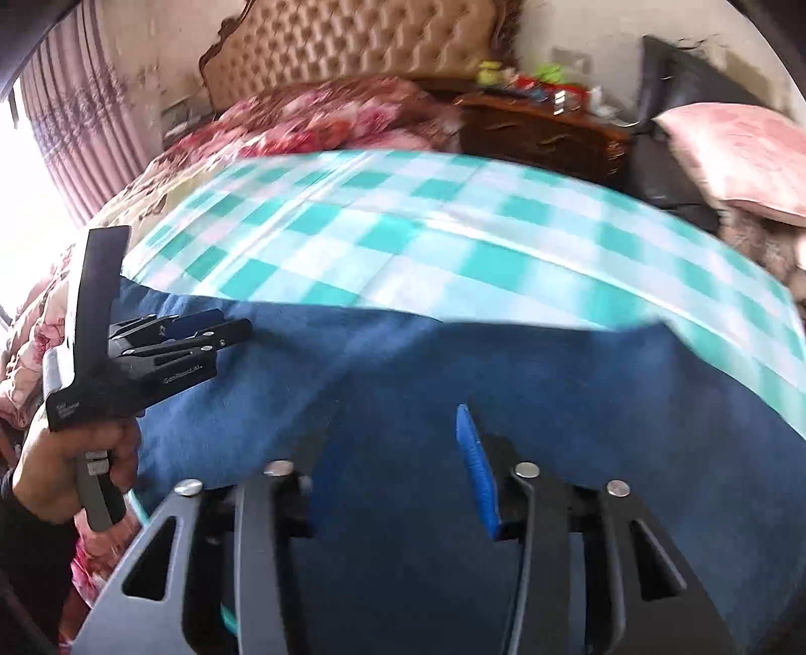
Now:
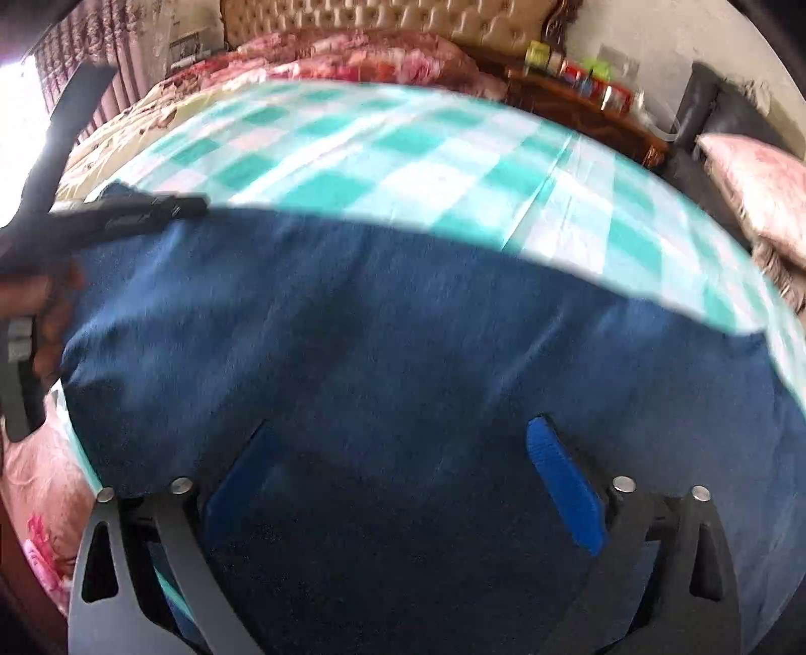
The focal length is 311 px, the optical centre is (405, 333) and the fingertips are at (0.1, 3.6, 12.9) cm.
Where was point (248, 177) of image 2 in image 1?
[207, 270]
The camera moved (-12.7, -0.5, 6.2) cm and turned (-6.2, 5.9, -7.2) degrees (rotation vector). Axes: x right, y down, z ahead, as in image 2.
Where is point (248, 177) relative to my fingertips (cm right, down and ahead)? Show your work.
Match in image 1: (207, 270)
Lens distortion: too large to triangulate
Depth by eye ≈ 23.6 cm
Right of the camera ≈ -14.7 cm
Down from the camera ≈ -14.6 cm
Offset = (right, down, depth) − fingertips = (-14.7, -14.6, 23.6) − (0.1, 3.6, 12.9) = (-14.8, -18.2, 10.7) cm
Would closing now pinch that exact spot? no
